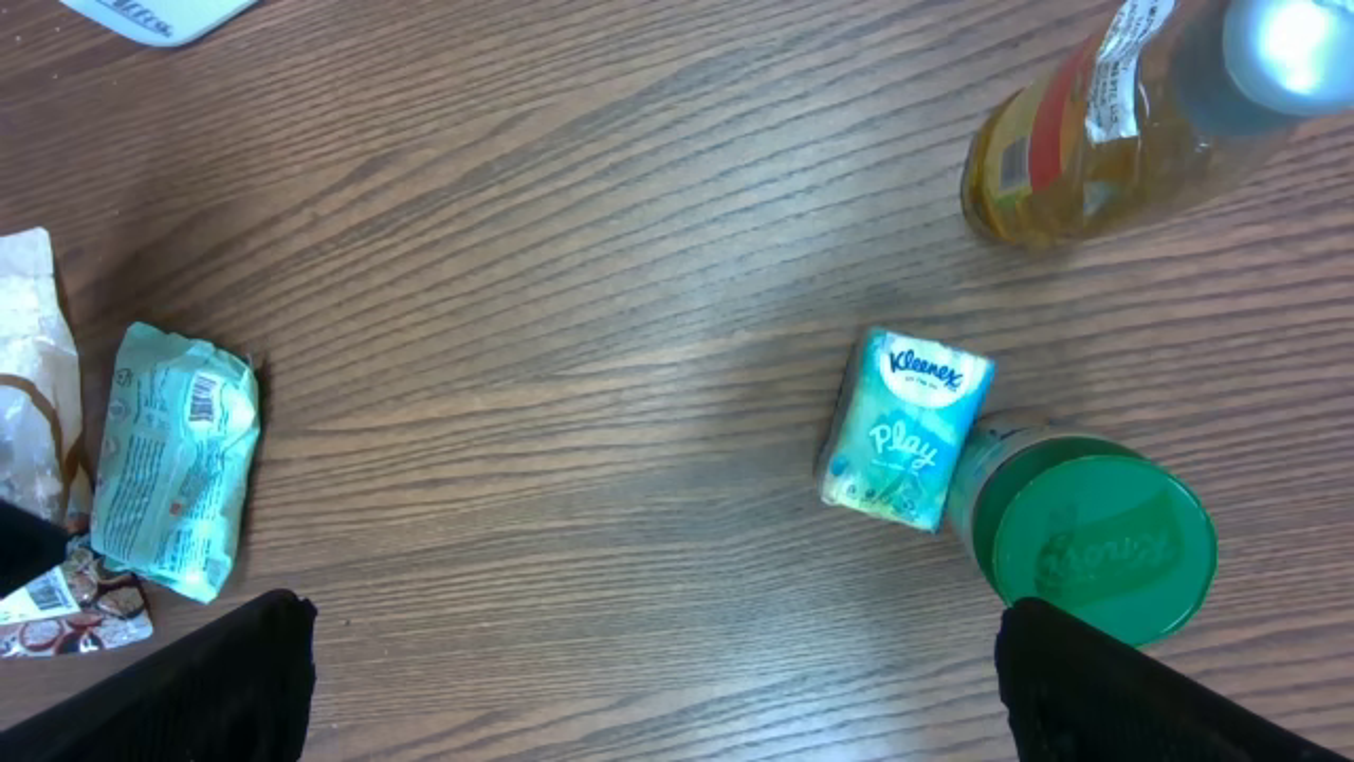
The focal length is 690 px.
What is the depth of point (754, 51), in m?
0.29
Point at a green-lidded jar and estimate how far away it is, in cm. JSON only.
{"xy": [1084, 528], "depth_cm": 21.4}
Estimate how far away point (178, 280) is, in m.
0.35
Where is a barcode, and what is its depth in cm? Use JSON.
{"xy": [1018, 151], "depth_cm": 21.9}
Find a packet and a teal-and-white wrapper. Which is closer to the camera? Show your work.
Packet: at (180, 430), depth ≈ 33.9 cm
Teal-and-white wrapper: at (915, 388), depth ≈ 26.6 cm
Comparison: 26.6 < 33.9
Closer: teal-and-white wrapper
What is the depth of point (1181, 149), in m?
0.15
